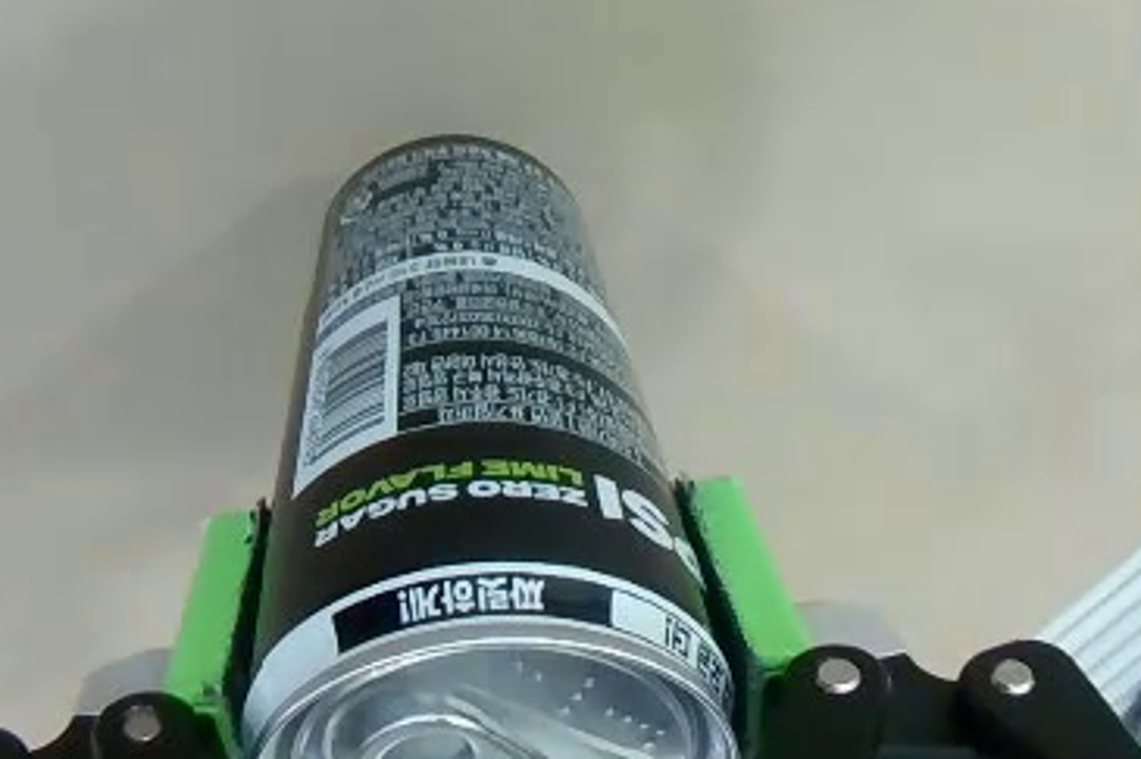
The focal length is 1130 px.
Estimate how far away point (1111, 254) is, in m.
0.286
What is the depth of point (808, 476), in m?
0.309
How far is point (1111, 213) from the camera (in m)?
0.280
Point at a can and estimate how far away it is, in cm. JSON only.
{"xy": [489, 735], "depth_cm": 11.0}
